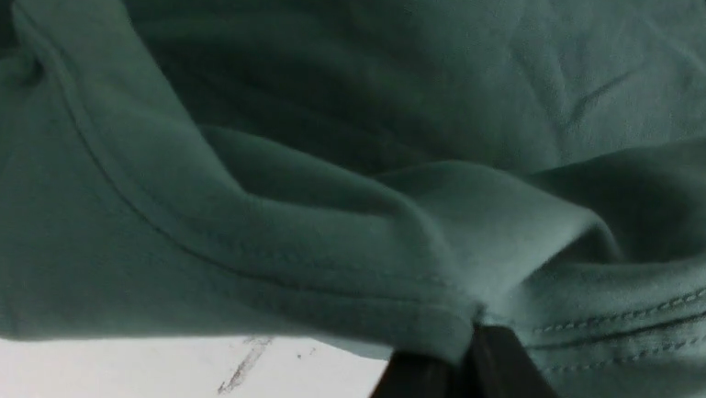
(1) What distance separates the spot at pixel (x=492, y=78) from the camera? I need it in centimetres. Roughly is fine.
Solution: Depth: 27 cm.
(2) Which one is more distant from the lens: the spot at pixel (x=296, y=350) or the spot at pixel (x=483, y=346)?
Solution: It's the spot at pixel (x=296, y=350).
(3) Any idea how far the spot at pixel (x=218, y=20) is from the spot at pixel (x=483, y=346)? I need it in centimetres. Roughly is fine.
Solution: I get 18 cm.
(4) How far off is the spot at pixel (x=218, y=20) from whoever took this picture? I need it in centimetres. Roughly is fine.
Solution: Estimated at 26 cm.
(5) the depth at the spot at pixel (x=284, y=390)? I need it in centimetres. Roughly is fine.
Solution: Roughly 28 cm from the viewpoint.
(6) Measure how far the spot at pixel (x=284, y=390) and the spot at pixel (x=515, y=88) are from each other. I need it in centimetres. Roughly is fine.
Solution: I'd say 12 cm.
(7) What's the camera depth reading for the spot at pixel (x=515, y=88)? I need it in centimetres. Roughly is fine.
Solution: Looks like 27 cm.
